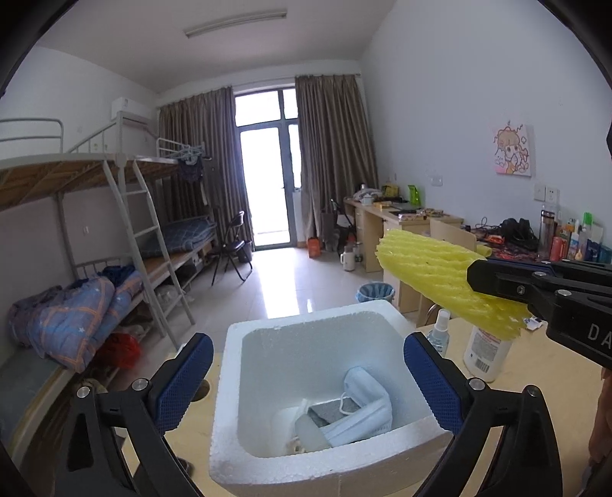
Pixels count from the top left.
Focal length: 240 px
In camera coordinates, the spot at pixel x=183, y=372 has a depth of 0.08 metres.
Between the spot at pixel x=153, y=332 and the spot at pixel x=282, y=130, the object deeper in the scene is the spot at pixel x=282, y=130.
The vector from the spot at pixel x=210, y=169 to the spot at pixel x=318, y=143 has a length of 1.59 metres.
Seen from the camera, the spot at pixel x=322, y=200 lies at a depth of 3.34 metres.
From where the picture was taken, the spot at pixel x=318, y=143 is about 3.09 metres away.
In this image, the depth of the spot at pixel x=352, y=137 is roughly 3.10 metres.
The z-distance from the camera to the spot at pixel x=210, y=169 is 2.92 metres.
